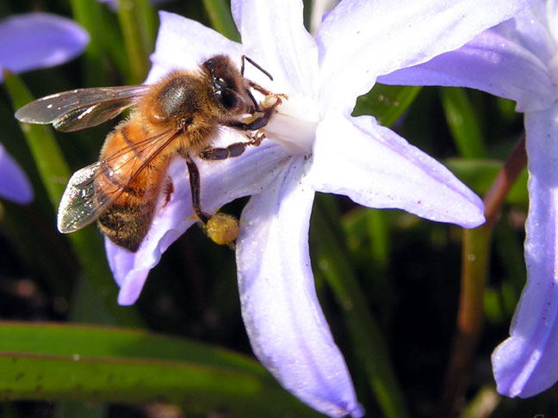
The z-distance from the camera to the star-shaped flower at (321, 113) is 7.7 centimeters.
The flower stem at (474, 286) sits 8.8 centimeters from the camera.
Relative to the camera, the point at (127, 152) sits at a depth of 7.9 centimeters.
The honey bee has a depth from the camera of 7.9 centimeters.
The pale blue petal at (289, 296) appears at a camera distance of 7.3 centimeters.
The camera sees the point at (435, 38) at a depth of 7.0 centimeters.
